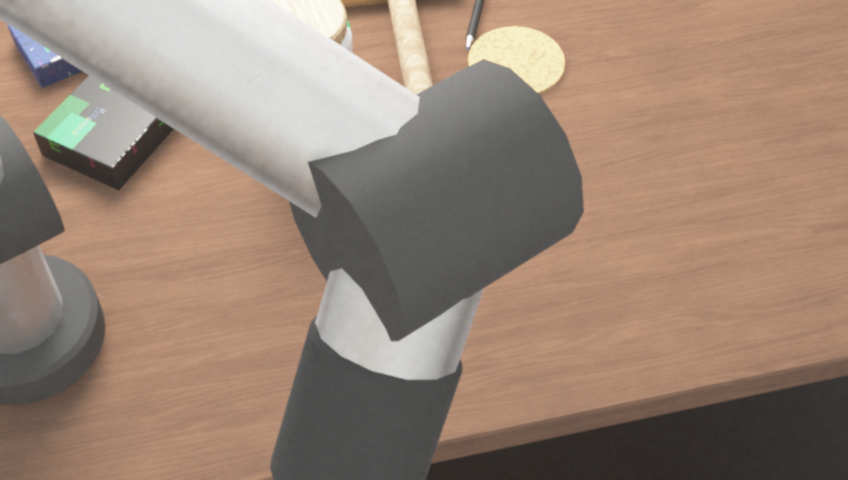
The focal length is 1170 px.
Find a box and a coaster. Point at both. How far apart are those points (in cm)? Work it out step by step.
Box: pixel (100, 134), depth: about 96.2 cm
Coaster: pixel (522, 55), depth: about 105.7 cm
Difference in the image plane: about 36.3 cm
Depth difference = 105.7 - 96.2 = 9.5 cm
Distance = sqrt(difference in the image plane^2 + depth difference^2) = sqrt(36.3^2 + 9.5^2) = 37.5 cm
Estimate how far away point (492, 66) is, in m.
0.50
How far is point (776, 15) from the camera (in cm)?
109.6
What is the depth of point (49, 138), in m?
0.96
